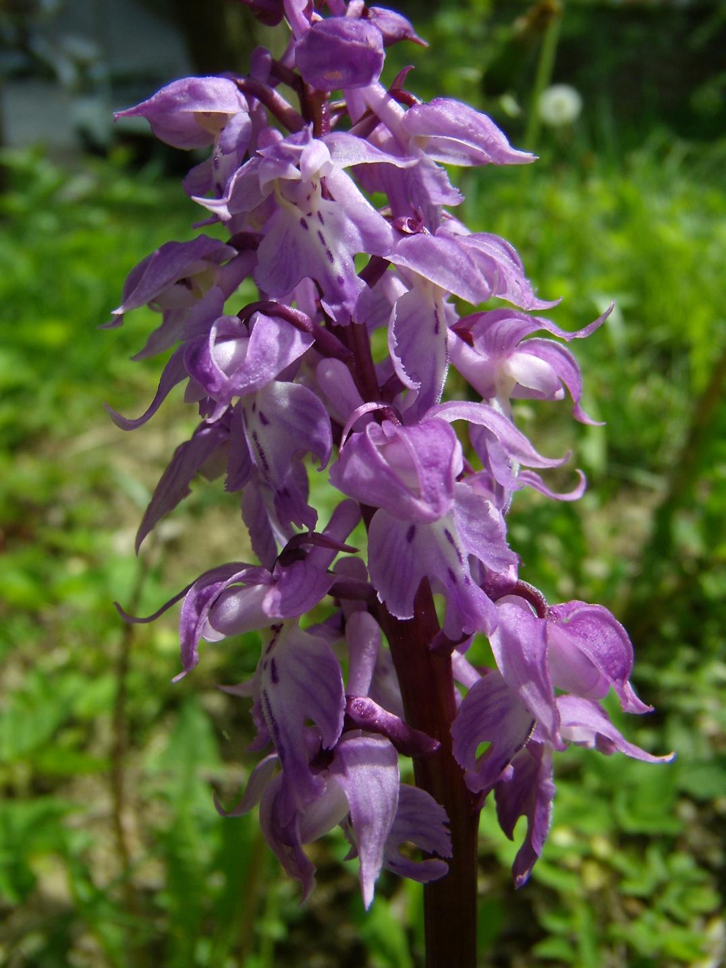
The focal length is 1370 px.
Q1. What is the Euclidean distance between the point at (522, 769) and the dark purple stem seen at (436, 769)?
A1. The distance is about 0.4 inches.

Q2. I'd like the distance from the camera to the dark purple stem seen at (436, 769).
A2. About 5.4 inches.

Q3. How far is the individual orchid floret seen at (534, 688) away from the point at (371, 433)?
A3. They're about 1.1 inches apart.

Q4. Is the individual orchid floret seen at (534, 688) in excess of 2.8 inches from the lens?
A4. yes

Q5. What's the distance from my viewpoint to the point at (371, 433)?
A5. The depth is 4.9 inches.

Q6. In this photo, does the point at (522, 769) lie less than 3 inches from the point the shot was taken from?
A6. no

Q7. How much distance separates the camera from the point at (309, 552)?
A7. 5.2 inches, roughly.

